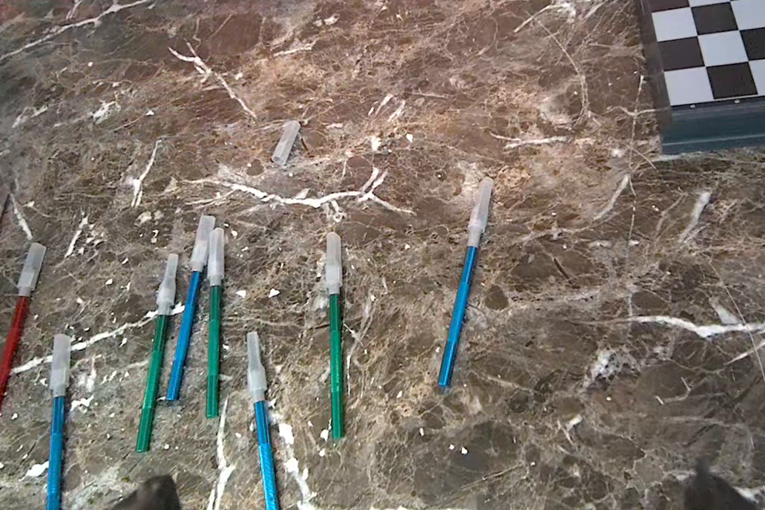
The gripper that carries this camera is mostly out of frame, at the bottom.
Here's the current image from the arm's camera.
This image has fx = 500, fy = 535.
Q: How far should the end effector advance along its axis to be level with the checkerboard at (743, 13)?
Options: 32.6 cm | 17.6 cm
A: 32.6 cm
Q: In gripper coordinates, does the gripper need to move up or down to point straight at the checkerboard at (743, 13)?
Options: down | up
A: up
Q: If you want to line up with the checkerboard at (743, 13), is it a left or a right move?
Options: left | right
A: right
